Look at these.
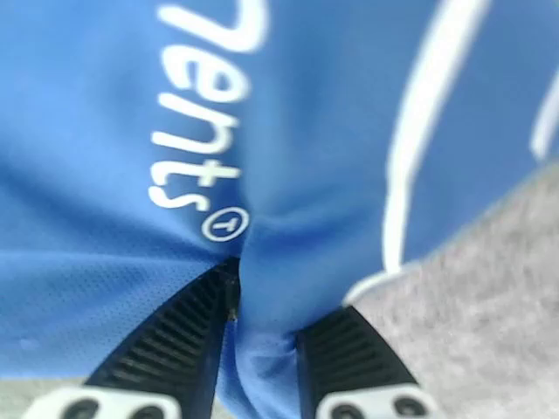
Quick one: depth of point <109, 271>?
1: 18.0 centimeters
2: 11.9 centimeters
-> 2
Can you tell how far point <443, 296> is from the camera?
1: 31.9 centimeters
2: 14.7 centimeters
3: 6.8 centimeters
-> 2
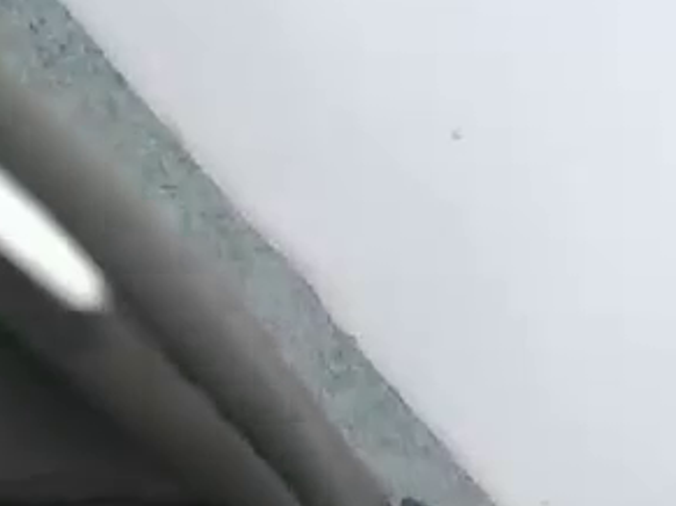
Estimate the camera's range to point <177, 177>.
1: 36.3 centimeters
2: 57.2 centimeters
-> 2
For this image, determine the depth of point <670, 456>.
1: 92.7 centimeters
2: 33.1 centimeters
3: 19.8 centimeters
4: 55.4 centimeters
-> 4
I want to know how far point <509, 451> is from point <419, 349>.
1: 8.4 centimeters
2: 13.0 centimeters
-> 1
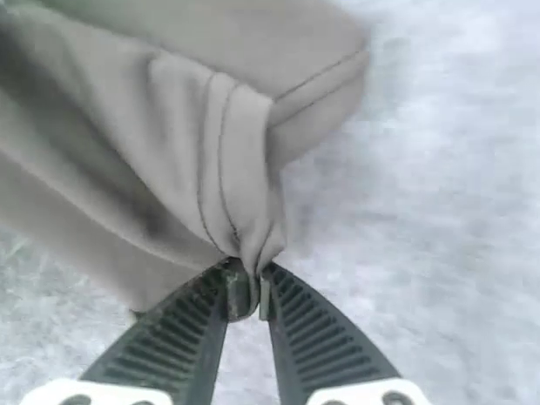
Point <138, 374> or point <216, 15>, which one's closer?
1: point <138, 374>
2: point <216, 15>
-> 1
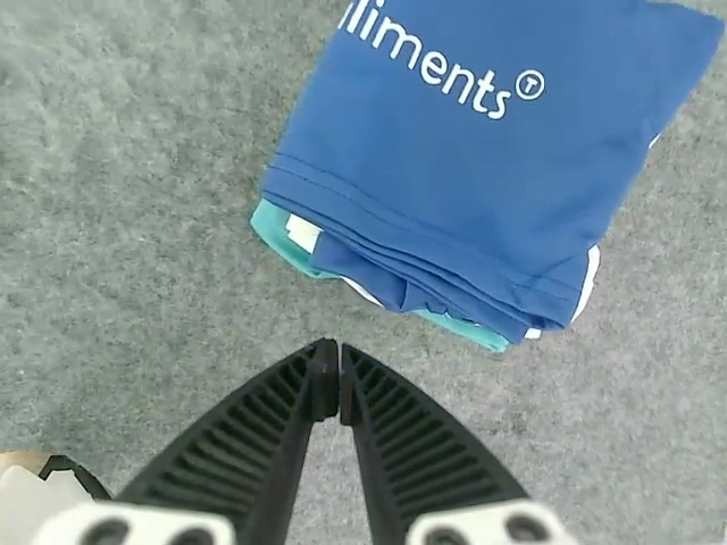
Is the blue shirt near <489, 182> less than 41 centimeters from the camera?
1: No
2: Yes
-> 2
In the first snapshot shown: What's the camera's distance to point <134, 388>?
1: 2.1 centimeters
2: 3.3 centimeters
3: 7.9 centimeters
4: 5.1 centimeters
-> 3
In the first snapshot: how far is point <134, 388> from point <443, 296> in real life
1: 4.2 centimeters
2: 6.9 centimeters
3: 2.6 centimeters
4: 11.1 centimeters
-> 4
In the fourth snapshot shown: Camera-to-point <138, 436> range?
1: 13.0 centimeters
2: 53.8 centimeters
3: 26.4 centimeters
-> 3
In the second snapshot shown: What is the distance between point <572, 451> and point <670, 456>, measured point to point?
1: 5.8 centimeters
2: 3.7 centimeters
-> 1
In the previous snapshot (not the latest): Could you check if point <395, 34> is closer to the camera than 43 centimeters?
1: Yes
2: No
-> 1
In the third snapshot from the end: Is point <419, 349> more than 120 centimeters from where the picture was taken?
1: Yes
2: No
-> 2
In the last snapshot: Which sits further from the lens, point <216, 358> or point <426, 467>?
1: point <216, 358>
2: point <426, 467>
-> 1
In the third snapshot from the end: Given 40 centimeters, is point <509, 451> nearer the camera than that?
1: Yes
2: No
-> 2
